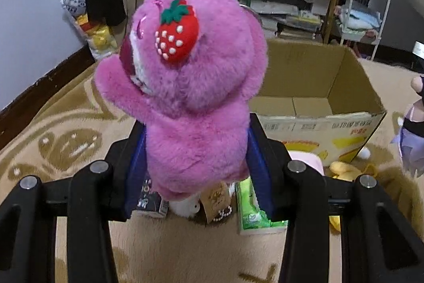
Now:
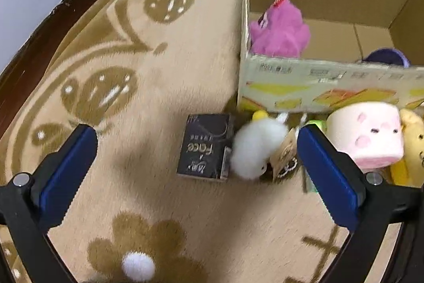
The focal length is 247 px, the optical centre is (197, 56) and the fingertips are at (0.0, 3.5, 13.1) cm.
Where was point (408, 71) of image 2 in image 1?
[319, 120]
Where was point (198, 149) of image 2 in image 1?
[143, 189]
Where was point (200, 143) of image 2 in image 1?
[145, 185]
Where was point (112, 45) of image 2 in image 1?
[85, 112]
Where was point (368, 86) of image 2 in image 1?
[286, 139]
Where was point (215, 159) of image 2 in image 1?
[156, 197]
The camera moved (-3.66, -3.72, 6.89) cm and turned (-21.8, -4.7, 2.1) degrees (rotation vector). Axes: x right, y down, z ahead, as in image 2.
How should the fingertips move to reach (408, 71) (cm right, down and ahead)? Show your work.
In image 1: (319, 120)
Lens distortion: too large to triangulate
Estimated depth ~ 15.2 cm
Right of the camera ~ 18.0 cm
Down from the camera ~ 1.3 cm
From the fingertips = (right, down, depth) - fingertips = (18.0, 1.3, 15.2) - (0.0, 3.5, 13.1) = (18.0, -2.2, 2.1) cm
Between the fingers? no
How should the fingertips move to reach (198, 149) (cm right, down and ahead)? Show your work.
In image 1: (143, 189)
Lens distortion: too large to triangulate
Estimated depth ~ 22.0 cm
Right of the camera ~ 0.1 cm
Down from the camera ~ 8.7 cm
From the fingertips = (right, down, depth) - fingertips = (0.1, 8.7, 22.0) - (0.0, 3.5, 13.1) = (0.1, 5.2, 8.9) cm
Between the fingers? no
